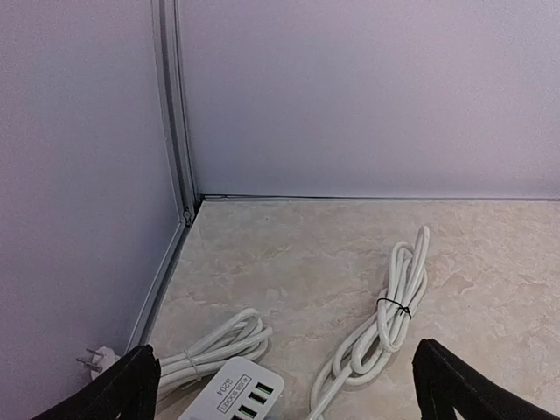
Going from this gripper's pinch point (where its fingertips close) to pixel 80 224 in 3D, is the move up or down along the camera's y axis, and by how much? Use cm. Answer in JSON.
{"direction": "up", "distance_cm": 3.9}

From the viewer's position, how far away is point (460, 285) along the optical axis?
0.31m

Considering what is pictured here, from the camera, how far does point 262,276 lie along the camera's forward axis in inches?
13.30

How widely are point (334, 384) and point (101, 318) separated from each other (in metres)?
0.22

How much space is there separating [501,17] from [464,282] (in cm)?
42.8

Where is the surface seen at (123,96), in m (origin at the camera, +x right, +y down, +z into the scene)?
(-0.178, -0.129, 0.304)

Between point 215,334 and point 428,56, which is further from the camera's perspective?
point 428,56

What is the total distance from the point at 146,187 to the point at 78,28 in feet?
0.72

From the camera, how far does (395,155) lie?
0.48 metres

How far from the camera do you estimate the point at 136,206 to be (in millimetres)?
349

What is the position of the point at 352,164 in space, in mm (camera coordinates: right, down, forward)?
(116, -74, 493)

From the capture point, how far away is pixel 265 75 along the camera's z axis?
42.1cm

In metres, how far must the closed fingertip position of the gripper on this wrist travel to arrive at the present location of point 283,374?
0.17

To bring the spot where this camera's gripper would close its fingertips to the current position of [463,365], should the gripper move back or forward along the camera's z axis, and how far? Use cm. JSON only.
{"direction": "back", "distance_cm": 2.4}

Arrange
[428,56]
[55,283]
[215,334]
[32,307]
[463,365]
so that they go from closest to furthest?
[463,365] < [32,307] < [55,283] < [215,334] < [428,56]

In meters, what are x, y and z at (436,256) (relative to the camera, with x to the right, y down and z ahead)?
(0.197, 0.059, 0.356)

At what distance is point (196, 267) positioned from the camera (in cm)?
35.2

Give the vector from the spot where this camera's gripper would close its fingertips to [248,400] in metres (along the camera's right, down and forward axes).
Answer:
(-0.024, 0.081, 0.092)

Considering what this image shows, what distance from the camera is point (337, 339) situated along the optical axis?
10.42 inches

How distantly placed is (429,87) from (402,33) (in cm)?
9.4

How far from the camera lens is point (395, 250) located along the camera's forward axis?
1.022ft

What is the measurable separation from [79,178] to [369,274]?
0.31m

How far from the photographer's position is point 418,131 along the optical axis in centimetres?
45.9

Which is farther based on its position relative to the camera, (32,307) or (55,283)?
(55,283)

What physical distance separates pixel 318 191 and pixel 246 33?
27.8 cm

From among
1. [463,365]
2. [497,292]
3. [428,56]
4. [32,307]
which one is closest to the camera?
[463,365]

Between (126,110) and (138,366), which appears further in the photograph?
(126,110)
